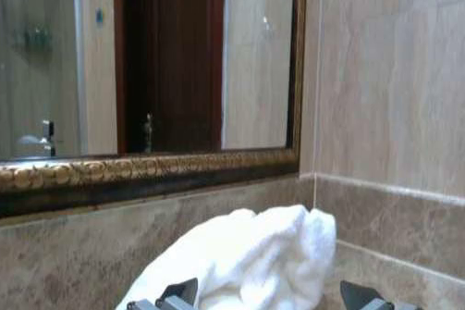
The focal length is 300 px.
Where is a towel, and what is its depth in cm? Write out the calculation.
Pixel: (262, 267)
Edges: (151, 262), (331, 264)
Size in the image = sqrt((331 - 151)^2 + (264 - 262)^2) = 180 px
Actual size ≈ 23.6 cm
Distance = focal length * actual size / size in the image = 300 * 23.6 / 180 = 39.3 cm
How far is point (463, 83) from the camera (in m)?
0.57
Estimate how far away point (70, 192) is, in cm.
36.7
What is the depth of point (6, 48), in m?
1.33
